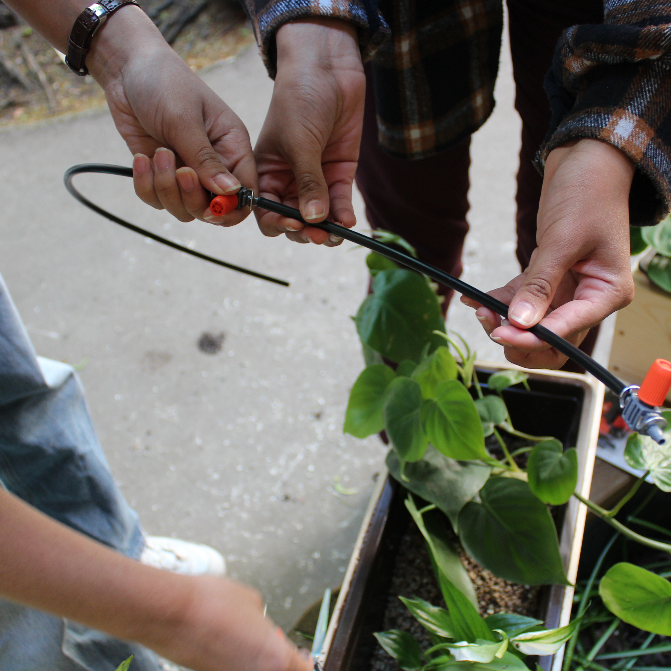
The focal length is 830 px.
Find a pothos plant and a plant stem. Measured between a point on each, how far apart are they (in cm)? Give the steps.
Pothos plant: at (494, 477), depth ≈ 71.4 cm
Plant stem: at (650, 543), depth ≈ 65.4 cm
Offset across the image ≈ 12.3 cm
Depth offset = 71.4 - 65.4 = 6.0 cm
Total distance = sqrt(offset across the image^2 + depth offset^2) = sqrt(12.3^2 + 6.0^2) = 13.7 cm
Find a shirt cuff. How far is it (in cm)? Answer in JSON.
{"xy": [640, 128], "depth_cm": 57.7}
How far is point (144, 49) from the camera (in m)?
0.67
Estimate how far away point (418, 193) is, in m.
0.87
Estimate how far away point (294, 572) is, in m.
1.04
